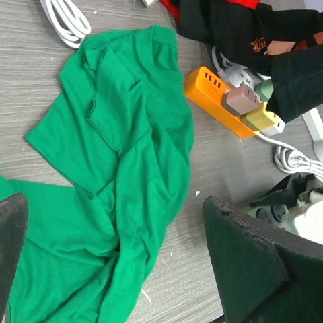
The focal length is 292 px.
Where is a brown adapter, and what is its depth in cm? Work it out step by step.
Location: (239, 99)
Edges: (235, 88), (246, 113)
Apparent span = sqrt((246 - 235)**2 + (113 - 88)**2) = 27 px
Actual span ~ 4.6 cm
Depth = focal length * actual span / apparent span = 292 * 4.6 / 27 = 49.7 cm
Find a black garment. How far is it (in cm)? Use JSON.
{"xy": [318, 61], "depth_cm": 31.7}
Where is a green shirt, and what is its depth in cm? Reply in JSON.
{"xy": [123, 155], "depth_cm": 38.7}
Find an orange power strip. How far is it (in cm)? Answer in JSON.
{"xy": [210, 91], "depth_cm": 47.6}
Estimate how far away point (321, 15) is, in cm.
58.7
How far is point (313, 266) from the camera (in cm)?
6.3
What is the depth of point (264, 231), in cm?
9.1
